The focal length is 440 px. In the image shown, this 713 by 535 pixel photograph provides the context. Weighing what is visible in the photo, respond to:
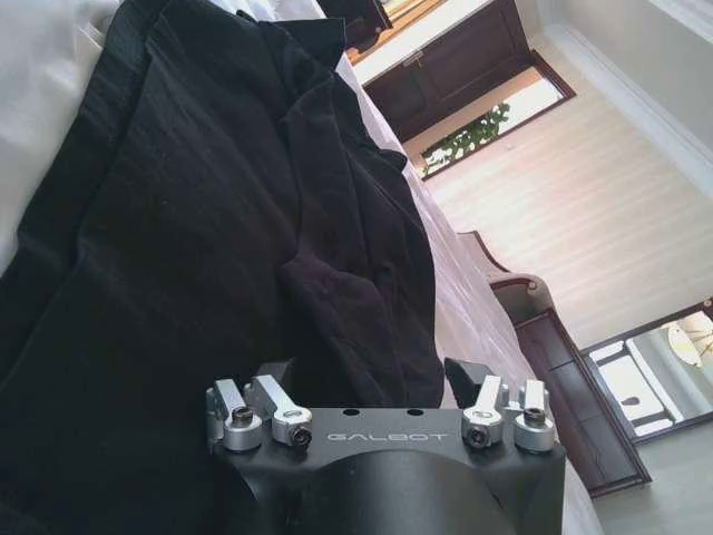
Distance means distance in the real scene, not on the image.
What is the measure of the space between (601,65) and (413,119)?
196.5cm

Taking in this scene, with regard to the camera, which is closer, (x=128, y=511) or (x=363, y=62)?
(x=128, y=511)

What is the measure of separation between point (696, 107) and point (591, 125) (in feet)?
2.92

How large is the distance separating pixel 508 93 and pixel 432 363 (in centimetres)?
538.8

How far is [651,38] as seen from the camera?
11.144ft

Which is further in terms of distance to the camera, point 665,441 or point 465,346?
point 665,441

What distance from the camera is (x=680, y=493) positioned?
2.68 meters

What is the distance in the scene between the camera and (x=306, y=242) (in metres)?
0.29

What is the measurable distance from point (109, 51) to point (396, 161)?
39.1 cm

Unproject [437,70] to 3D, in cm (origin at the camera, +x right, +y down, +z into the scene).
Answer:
(94.2, -220.9, 478.7)

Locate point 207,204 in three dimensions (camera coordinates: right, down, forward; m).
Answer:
(-0.068, -0.031, 0.206)

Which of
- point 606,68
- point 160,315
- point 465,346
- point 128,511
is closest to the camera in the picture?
point 128,511

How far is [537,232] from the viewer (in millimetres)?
3890

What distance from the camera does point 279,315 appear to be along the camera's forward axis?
22.1cm

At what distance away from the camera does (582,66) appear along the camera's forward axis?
14.488 ft

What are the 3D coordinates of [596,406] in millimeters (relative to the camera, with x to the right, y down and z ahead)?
(1509, 834, 2670)

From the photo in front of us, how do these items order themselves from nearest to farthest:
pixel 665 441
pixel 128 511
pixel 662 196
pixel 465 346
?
1. pixel 128 511
2. pixel 465 346
3. pixel 665 441
4. pixel 662 196

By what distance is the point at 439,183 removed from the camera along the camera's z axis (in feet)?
15.43

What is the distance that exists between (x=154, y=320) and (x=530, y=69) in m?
5.64

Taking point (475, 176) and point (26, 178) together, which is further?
point (475, 176)

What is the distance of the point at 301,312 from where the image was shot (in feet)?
0.79

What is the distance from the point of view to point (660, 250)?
332.1 centimetres

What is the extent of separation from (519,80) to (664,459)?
402.9cm
